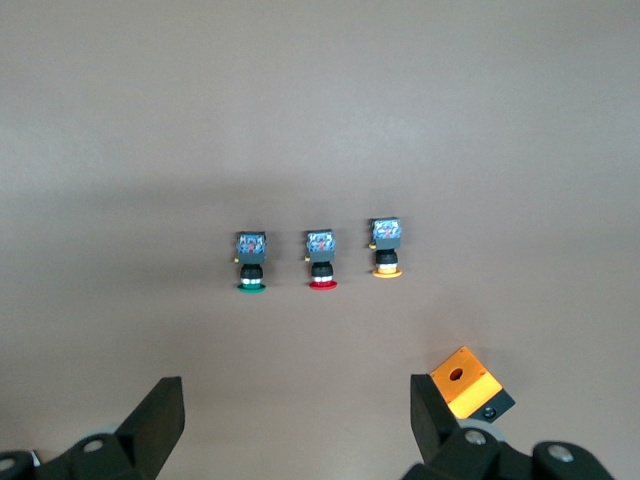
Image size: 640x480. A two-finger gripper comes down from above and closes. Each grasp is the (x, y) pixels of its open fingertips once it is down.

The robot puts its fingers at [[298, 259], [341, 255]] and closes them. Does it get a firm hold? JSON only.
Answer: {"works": true}

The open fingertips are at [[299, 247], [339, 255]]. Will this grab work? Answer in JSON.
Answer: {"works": true}

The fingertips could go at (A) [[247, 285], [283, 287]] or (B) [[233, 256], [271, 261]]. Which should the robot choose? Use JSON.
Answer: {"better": "B", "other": "finger_hits_object"}

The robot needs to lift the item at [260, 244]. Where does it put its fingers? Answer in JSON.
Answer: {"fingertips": [[234, 259], [274, 260]]}

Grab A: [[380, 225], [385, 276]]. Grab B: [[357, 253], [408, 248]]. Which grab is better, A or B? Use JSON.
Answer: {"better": "B", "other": "finger_hits_object"}

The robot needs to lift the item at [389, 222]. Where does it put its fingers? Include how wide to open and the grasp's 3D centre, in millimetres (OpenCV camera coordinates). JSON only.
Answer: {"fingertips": [[361, 247], [404, 243]], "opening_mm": 58, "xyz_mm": [81, 5, 521]}

